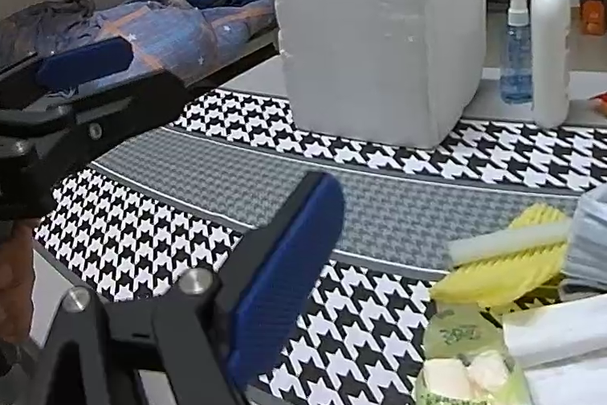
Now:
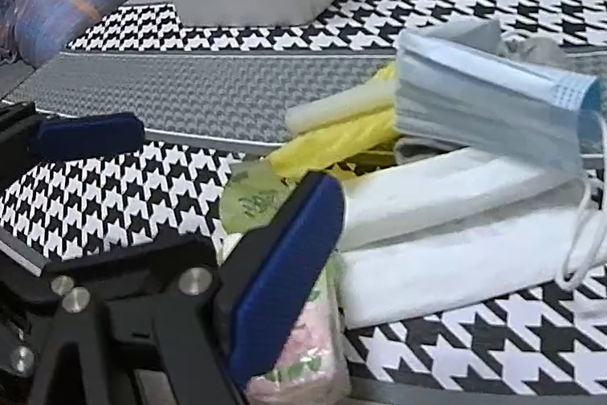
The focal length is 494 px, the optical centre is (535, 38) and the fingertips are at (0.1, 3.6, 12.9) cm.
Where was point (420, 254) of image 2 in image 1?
[584, 373]
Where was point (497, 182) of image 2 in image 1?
out of view
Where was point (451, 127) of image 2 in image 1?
out of view
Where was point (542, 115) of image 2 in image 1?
out of view
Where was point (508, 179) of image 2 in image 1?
out of view
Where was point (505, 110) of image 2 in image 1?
out of view
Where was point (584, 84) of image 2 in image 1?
out of view
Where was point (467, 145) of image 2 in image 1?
out of view
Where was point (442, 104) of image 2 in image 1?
out of view
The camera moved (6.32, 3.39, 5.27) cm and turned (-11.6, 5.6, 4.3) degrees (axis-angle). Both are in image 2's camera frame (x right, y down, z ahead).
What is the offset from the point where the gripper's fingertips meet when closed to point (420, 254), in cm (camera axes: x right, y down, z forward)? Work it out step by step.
In image 1: (584, 373)
Lens distortion: too large to triangulate
Depth ≈ 18.6 cm
Right of the camera ≈ -4.8 cm
Down from the camera ≈ 8.9 cm
Offset = (right, down, depth) - fingertips = (-4.8, 8.9, 18.6) - (0.1, 3.6, 12.9) = (-4.9, 5.3, 5.7) cm
Between the fingers? no
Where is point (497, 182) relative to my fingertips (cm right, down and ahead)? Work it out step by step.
In image 1: out of view, so can't triangulate
Depth ≈ 20.3 cm
Right of the camera ≈ -1.6 cm
Down from the camera ≈ 6.1 cm
Offset = (right, down, depth) - fingertips = (-1.6, 6.1, 20.3) - (0.1, 3.6, 12.9) = (-1.7, 2.5, 7.4) cm
Between the fingers? no
